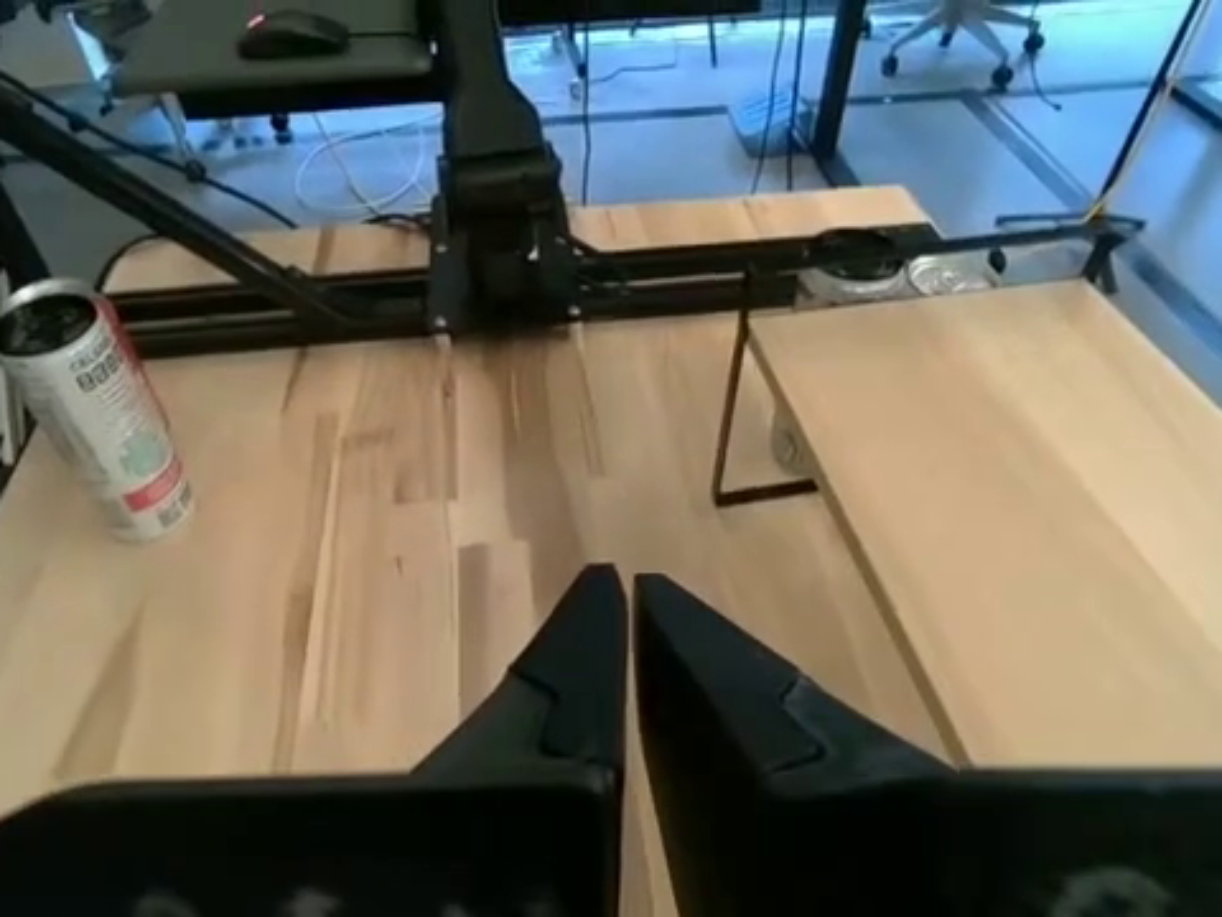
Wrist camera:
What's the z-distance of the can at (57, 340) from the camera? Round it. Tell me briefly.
43 centimetres.
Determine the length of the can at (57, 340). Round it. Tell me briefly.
17 centimetres, roughly.
